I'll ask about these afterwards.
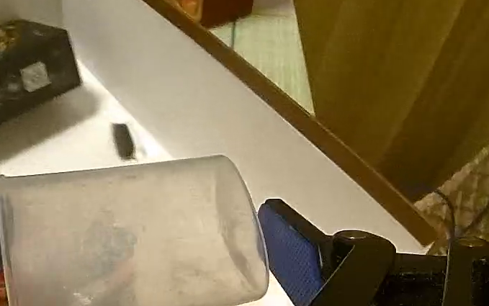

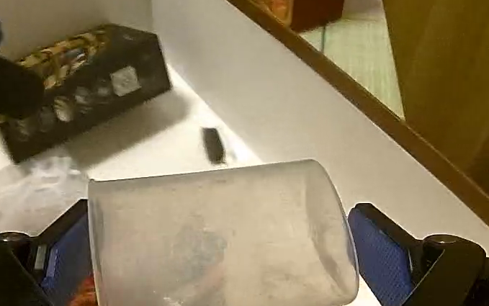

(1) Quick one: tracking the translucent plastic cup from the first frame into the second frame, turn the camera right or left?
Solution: right
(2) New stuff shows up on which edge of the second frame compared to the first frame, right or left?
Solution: left
